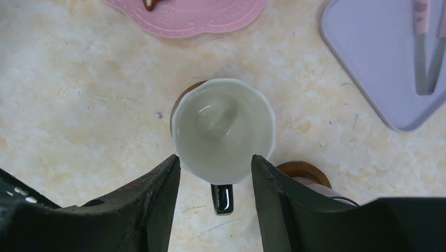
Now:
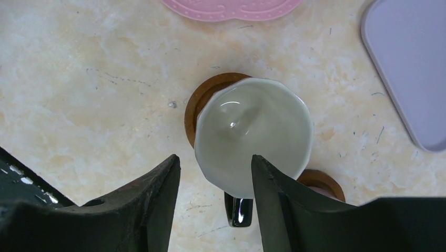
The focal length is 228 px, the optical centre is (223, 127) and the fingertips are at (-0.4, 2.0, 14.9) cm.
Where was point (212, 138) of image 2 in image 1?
[196, 141]
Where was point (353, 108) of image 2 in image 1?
[326, 100]
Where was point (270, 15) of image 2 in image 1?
[235, 26]
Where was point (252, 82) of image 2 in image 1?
[215, 82]
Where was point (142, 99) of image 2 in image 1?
[131, 113]
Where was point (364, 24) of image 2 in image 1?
[322, 24]
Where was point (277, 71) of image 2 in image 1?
[250, 74]
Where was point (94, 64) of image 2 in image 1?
[84, 86]
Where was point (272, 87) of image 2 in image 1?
[235, 87]
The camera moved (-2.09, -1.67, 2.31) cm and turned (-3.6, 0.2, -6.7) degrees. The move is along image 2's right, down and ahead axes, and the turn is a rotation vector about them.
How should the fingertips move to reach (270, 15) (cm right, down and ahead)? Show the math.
In image 1: (235, 26)
Lens distortion: small
With the camera's turn undone = (235, 26) rotated by (3.6, -0.2, 6.7) degrees = (247, 11)
Shift in x = 247 - 270 = -23 px
Pixels from centre = 247 - 223 = 24 px
Depth = (focal length × move right - pixels from centre × move ahead) / shift = (228 × (-2.09) - 24 × 2.31) / (-23) = (-476.52 - 55.44) / (-23) = -531.96 / (-23) = 23.1 cm
Right of the camera ≈ 4.8 cm
Down from the camera ≈ -11.5 cm
From the fingertips = (right, down, depth) - fingertips = (4.8, -11.5, 23.1) - (-0.4, 2.0, 14.9) = (5.2, -13.5, 8.2) cm
Between the fingers? no
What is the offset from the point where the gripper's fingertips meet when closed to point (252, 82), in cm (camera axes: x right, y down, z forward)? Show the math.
In image 1: (215, 82)
Lens distortion: small
With the camera's turn undone = (215, 82) rotated by (3.6, -0.2, 6.7) degrees = (220, 66)
Shift in x = 220 - 252 = -32 px
Pixels from centre = 220 - 223 = -3 px
Depth = (focal length × move right - pixels from centre × move ahead) / shift = (228 × (-2.09) - (-3) × 2.31) / (-32) = (-476.52 - (-6.93)) / (-32) = -469.59 / (-32) = 14.7 cm
Right of the camera = (x - centre x) × depth / focal length = (252 - 223) × 14.7 / 228 = 1.9 cm
Down from the camera = (y - centre y) × depth / focal length = (82 - 127) × 14.7 / 228 = -2.9 cm
From the fingertips = (right, down, depth) - fingertips = (1.9, -2.9, 14.7) - (-0.4, 2.0, 14.9) = (2.3, -4.9, -0.2) cm
Between the fingers? no
